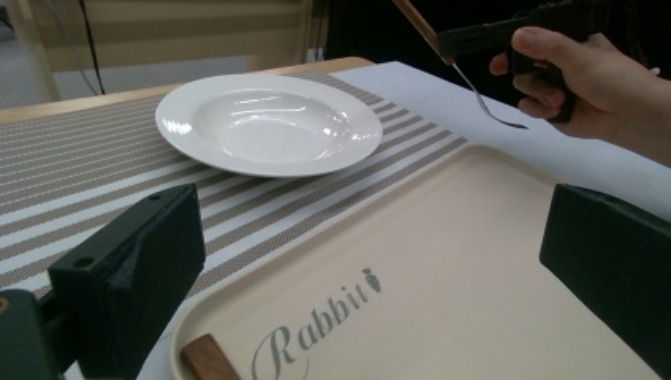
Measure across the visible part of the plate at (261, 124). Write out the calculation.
True size: about 20.4 cm
Edges: (159, 125), (380, 125)
Apparent size = 380 - 159 = 221 px
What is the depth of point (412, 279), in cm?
23.7
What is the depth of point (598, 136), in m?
0.34
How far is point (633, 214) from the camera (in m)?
0.07
